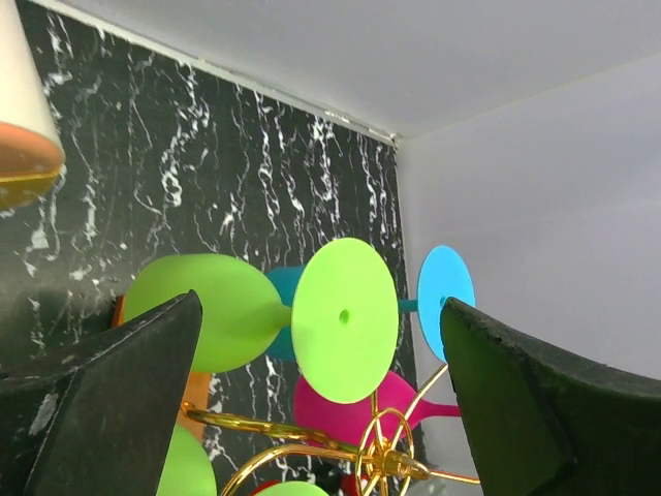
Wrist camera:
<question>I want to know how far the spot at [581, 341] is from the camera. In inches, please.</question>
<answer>27.4 inches</answer>
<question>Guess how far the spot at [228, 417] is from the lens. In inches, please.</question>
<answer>12.9 inches</answer>
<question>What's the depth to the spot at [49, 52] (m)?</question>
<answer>0.421 metres</answer>
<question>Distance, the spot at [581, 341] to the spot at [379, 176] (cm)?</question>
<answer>48.6 centimetres</answer>
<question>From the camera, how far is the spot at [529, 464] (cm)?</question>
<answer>8.3 centimetres</answer>
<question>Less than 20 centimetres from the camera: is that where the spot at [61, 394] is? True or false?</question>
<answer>True</answer>
